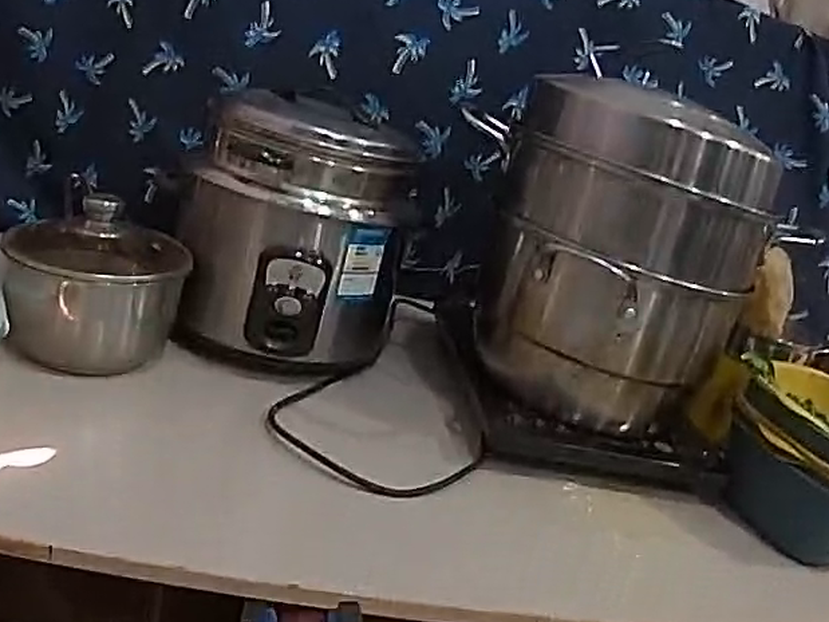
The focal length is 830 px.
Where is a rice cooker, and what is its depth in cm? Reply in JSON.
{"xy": [302, 196], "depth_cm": 75.7}
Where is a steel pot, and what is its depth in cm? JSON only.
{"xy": [86, 287], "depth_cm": 71.8}
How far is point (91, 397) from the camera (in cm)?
73.0
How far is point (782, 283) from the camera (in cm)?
84.1
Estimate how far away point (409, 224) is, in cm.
83.8
